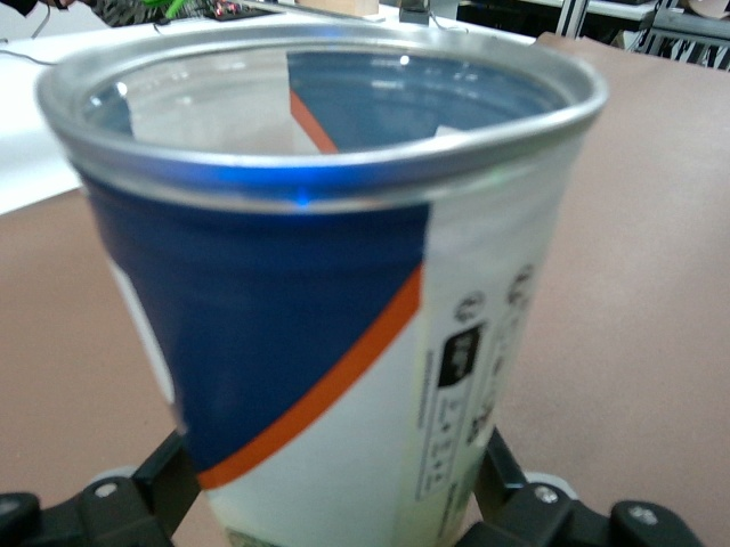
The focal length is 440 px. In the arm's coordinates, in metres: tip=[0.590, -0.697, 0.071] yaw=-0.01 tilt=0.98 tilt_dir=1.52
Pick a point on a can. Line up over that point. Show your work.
Can: at (331, 285)
Going straight down, the gripper lands at: (340, 525)
Offset right in the picture ≈ 0.000 m
Offset up in the picture ≈ -0.030 m, after correcting for the viewing angle (in raw pixels, the point is above the landing spot)
Picture right, in the arm's axes = (cos(yaw), sin(yaw)) = (cos(-0.01), sin(-0.01)) = (1.000, -0.010)
Picture up, in the arm's axes = (-sin(yaw), cos(yaw)) = (0.010, 1.000)
Move = offset right × picture right + offset up × picture up = 0.000 × (1.000, -0.010) + (-0.030) × (0.010, 1.000) = (0.000, -0.030) m
New position = tip + move = (0.590, -0.697) + (0.000, -0.030) = (0.590, -0.727) m
Length of the move = √(0.000² + (-0.030)²) = 0.030 m
Lined up before moving (within 0.02 m)? 0.030 ≥ 0.02, so no
